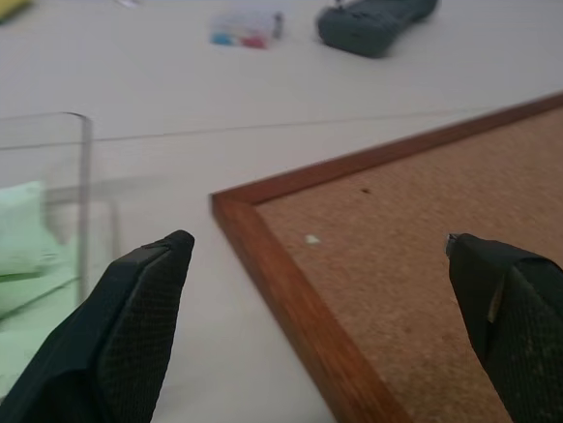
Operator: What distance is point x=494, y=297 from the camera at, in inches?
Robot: Maybe 3.0 inches.
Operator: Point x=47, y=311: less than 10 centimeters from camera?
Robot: nope
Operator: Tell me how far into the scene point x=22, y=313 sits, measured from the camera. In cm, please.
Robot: 17.6 centimeters.
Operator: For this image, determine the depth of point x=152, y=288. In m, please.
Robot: Around 0.075 meters.
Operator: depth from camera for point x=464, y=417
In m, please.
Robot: It's about 0.146 meters away.
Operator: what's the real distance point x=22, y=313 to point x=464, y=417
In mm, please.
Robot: Just about 197 millimeters.
